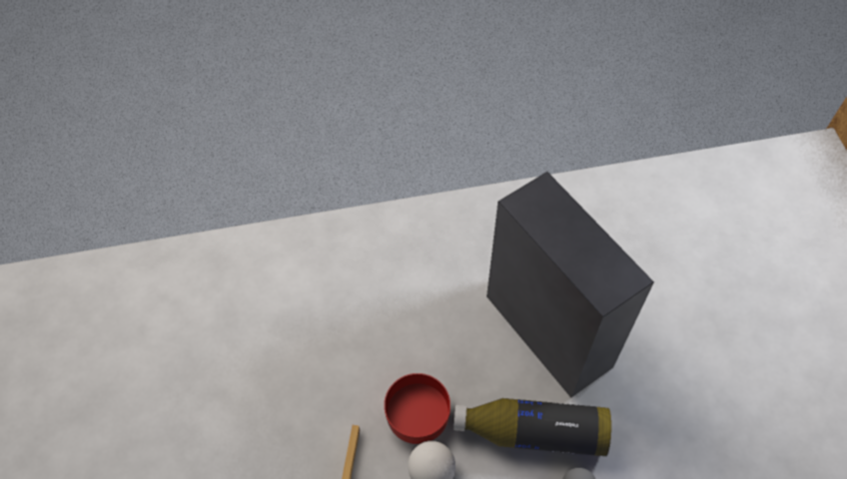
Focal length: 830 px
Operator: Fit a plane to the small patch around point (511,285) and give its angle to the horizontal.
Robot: 90 deg.
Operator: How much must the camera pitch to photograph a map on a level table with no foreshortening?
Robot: 31 deg.
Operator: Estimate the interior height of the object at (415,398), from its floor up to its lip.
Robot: 3 centimeters.
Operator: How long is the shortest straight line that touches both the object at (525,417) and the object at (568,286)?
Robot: 2 centimeters.
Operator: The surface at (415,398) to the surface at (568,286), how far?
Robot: 28 centimeters.
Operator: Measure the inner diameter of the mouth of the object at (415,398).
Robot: 8 centimeters.
